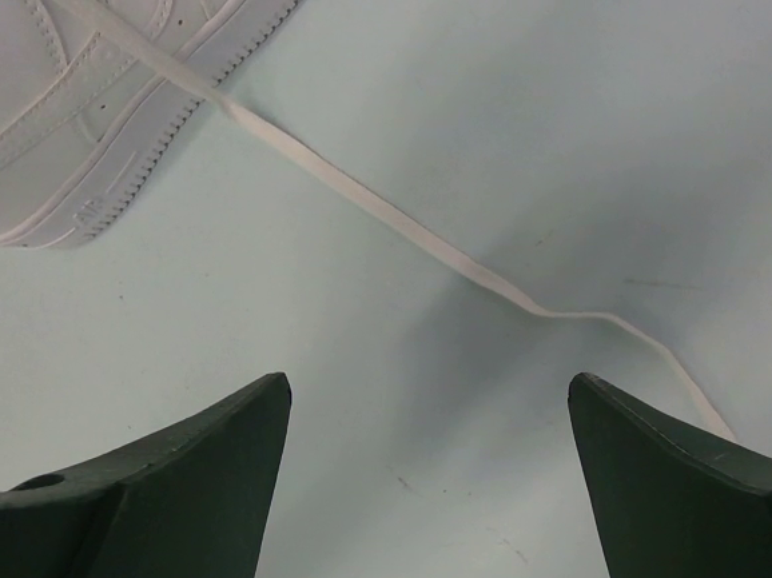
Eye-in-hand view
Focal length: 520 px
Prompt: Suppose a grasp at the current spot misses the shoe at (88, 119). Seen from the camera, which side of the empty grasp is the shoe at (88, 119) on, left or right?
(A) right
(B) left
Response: (B) left

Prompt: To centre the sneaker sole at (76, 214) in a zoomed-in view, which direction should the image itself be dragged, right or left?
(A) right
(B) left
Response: (A) right

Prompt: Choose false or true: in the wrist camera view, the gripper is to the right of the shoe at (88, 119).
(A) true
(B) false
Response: (A) true

